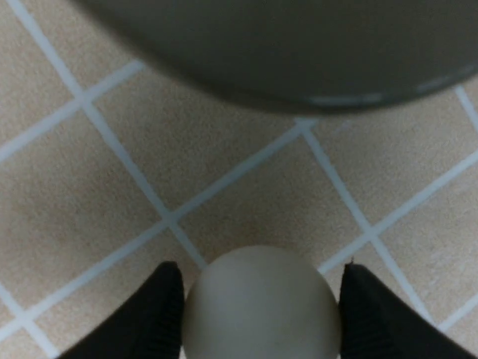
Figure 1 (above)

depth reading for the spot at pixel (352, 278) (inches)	4.1
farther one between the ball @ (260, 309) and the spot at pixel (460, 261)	spot at pixel (460, 261)
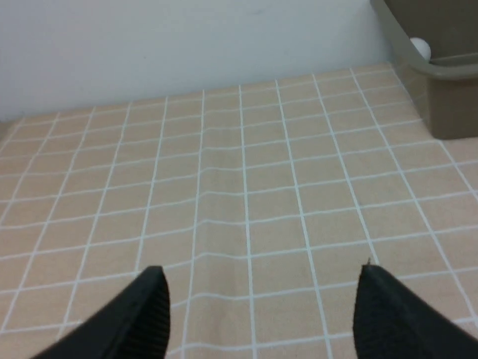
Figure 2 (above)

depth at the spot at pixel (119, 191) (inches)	17.8
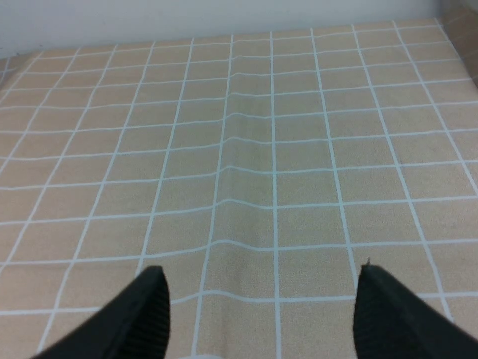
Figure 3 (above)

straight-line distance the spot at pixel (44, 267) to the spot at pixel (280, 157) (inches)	7.7
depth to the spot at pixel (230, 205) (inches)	13.1
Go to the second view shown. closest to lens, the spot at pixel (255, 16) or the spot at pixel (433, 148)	spot at pixel (433, 148)
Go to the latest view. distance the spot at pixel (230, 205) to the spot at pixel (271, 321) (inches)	3.9
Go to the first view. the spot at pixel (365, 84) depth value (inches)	5.2
